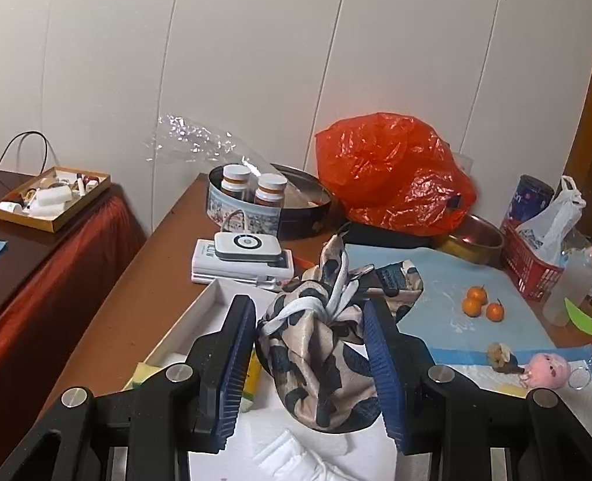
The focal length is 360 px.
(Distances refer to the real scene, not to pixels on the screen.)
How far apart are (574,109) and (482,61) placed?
36.4 cm

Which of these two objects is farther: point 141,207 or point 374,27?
point 141,207

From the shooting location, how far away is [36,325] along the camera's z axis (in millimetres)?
496

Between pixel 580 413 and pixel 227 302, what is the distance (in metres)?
0.560

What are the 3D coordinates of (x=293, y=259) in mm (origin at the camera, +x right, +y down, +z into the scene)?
(-5, 31, 589)

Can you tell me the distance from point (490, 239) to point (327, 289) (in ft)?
2.460

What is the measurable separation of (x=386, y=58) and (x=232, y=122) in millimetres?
403

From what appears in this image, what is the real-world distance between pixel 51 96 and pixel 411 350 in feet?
3.571

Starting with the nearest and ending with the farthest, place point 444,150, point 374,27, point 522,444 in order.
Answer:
point 522,444
point 444,150
point 374,27

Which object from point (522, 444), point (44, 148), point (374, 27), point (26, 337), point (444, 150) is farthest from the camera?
point (44, 148)

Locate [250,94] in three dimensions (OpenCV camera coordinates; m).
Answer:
(-0.110, -0.345, 0.800)

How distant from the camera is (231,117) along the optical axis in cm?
82.4

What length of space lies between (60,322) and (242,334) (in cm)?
67.0

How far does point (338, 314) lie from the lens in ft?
0.389

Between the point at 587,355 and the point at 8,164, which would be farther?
the point at 8,164

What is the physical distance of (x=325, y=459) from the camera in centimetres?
30.3

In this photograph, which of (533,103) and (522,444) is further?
(533,103)

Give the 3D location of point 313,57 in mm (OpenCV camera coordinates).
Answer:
(38, -425, 754)

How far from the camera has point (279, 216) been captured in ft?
2.099

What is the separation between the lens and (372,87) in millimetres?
785

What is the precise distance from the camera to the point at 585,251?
1.869 feet

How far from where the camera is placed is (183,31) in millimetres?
720

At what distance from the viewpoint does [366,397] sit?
0.105 metres
